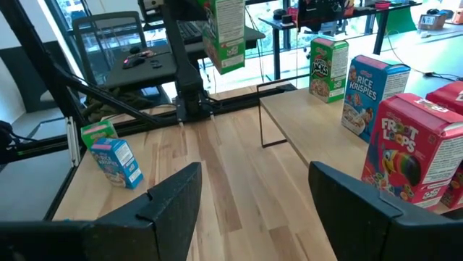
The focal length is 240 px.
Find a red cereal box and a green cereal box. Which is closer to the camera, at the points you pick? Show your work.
Red cereal box: pixel (415, 148), depth ≈ 22.7 cm
Green cereal box: pixel (328, 51), depth ≈ 45.1 cm
Compare the depths: 22.7 < 45.1
Closer: red cereal box
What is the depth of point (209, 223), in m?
0.468
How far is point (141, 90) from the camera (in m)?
1.097
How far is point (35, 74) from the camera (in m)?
3.091
